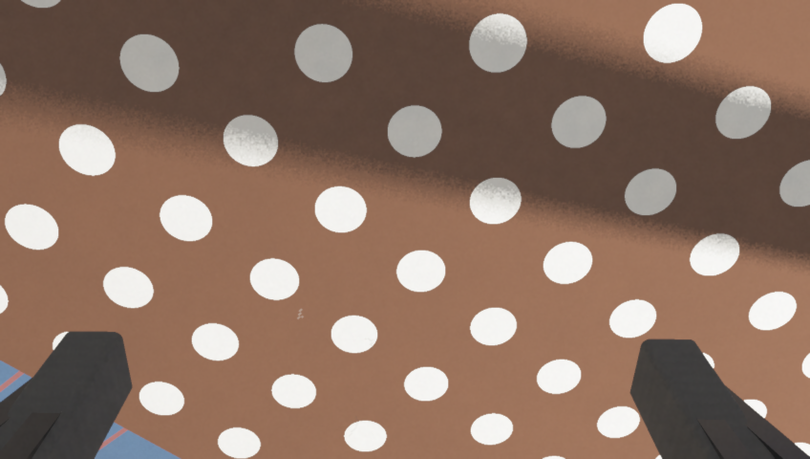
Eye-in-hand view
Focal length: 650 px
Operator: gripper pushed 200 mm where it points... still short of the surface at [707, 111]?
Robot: nope
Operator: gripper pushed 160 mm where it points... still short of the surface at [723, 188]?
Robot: nope
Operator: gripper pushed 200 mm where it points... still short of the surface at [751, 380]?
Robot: nope
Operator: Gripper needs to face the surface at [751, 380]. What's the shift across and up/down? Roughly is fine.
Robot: right by 134 mm / down by 104 mm
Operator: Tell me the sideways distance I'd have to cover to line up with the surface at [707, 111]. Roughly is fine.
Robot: right by 95 mm
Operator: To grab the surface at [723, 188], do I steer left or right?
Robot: right
